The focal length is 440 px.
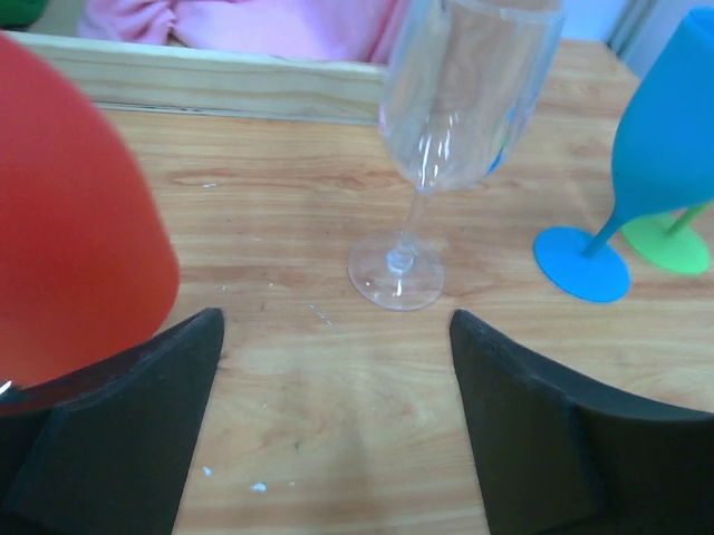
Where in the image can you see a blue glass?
(658, 146)

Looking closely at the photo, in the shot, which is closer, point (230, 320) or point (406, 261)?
point (230, 320)

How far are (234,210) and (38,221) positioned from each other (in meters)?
0.208

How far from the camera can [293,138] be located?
38.1 cm

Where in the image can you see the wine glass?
(446, 124)

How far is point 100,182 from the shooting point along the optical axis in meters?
0.129

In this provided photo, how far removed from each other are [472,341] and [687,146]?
0.611 feet

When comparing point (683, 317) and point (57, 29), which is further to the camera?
point (57, 29)

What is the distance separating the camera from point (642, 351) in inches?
11.30

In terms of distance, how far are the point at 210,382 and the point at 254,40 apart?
0.389 metres

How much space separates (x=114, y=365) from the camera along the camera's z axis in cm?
9.3

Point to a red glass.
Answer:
[67,223]

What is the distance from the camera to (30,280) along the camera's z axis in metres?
0.116

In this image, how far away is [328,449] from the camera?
22.0 cm

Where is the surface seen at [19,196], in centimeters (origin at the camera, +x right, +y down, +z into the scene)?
(-8.2, -1.7, 10.6)

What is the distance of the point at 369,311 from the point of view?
10.91 inches

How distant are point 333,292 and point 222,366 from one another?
8.2cm

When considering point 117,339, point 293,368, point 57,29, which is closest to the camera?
point 117,339

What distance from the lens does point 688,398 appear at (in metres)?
0.269

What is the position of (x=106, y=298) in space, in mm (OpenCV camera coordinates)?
(-79, 11, 138)
